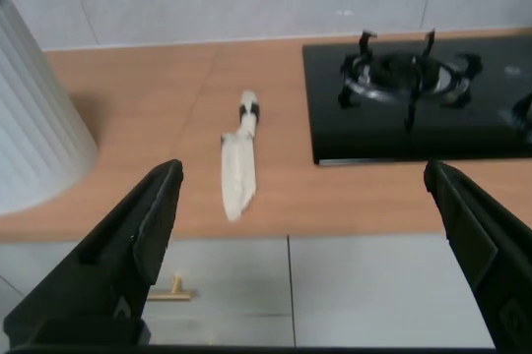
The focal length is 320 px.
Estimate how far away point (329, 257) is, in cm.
37.4
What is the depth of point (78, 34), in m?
0.80
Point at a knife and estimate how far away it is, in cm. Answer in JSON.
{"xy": [238, 157], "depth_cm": 38.8}
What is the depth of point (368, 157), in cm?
39.9
